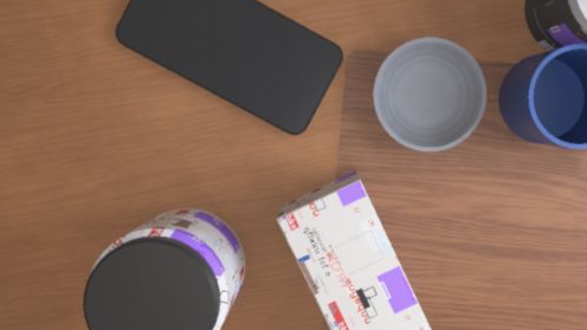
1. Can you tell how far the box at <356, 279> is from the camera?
50.4 cm
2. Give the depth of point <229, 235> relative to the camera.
55.5 cm
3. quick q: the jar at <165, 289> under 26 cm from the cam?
nope
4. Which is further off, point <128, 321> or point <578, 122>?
point <578, 122>
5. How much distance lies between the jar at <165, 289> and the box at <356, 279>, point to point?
12.5 cm
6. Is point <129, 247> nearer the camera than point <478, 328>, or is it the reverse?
point <129, 247>
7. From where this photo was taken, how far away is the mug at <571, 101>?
56.2 cm
